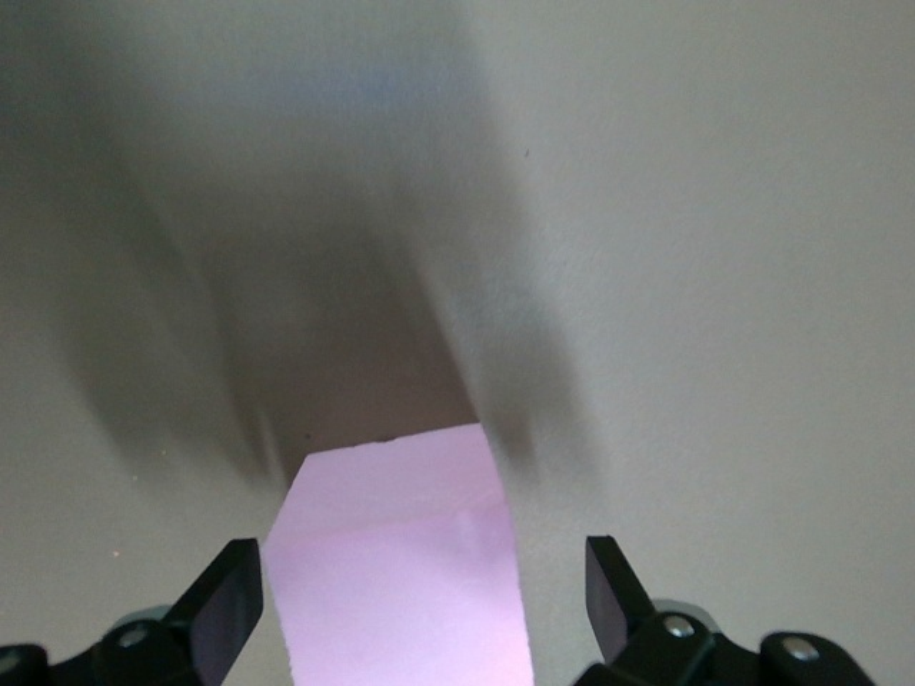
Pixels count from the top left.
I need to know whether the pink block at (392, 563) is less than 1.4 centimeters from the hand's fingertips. no
